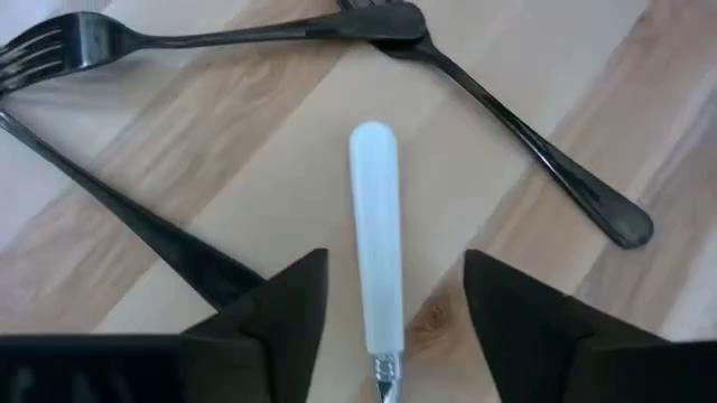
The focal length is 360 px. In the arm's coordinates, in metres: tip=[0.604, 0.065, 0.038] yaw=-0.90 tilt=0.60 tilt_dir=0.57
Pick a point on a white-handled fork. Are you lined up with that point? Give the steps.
White-handled fork: at (375, 224)
Where the gripper would land if lowered straight down: (386, 269)
Offset right in the image ≈ -0.003 m
Offset up in the image ≈ 0.017 m
Image right, in the arm's axes = (cos(yaw), sin(yaw)) = (cos(-0.90), sin(-0.90)) = (0.622, -0.783)
Image up, in the arm's axes = (-sin(yaw), cos(yaw)) = (0.783, 0.622)
Move = offset right × image right + offset up × image up = -0.003 × (0.622, -0.783) + 0.017 × (0.783, 0.622) = (0.011, 0.013) m
New position = tip + move = (0.604, 0.065) + (0.011, 0.013) = (0.615, 0.078) m
Distance to move = √(0.011² + 0.013²) = 0.017 m
Lined up (within 0.02 m)? 0.017 < 0.02, so yes
